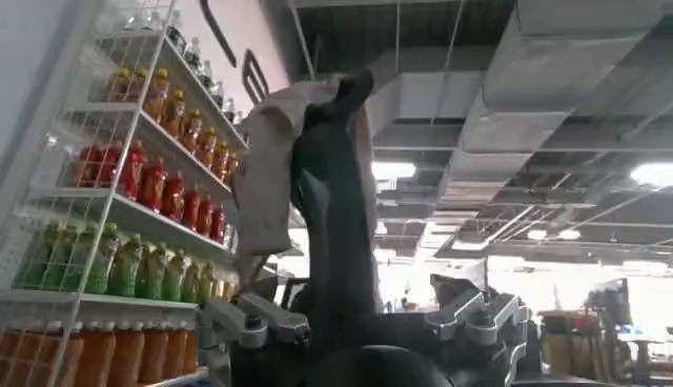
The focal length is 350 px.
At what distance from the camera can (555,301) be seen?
606.2 centimetres

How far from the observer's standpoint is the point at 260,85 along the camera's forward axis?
240.0 centimetres
